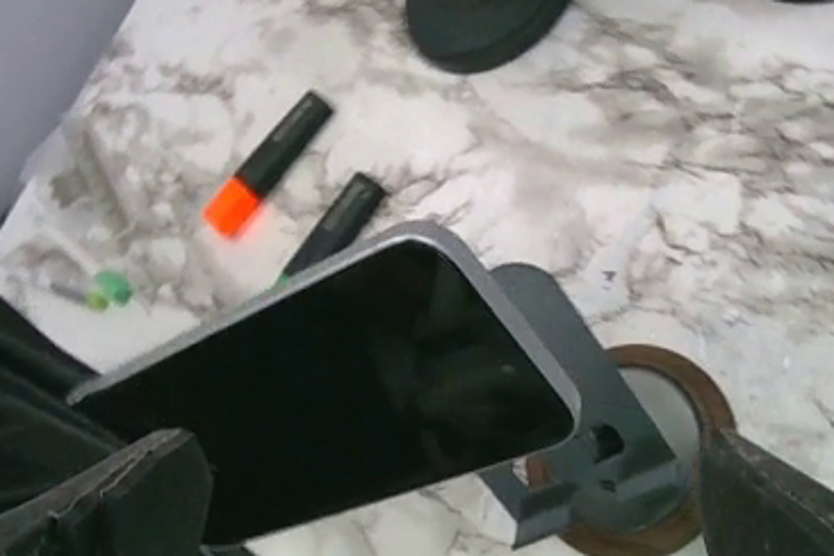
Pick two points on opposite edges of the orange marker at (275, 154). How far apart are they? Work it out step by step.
True size ≈ 10.3 cm
Endpoints: (215, 227), (322, 99)
Size in pixels = √((322 − 215)² + (227 − 99)²) = 167 px
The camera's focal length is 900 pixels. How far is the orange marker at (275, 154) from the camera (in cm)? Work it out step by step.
Depth = focal length × true size / size in pixels = 900 × 10.3 / 167 = 55.5 cm
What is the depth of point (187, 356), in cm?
23.5
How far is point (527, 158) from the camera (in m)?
0.466
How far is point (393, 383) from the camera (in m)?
0.228
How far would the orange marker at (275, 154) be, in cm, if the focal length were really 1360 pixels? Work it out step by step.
Depth = focal length × true size / size in pixels = 1360 × 10.3 / 167 = 83.9 cm
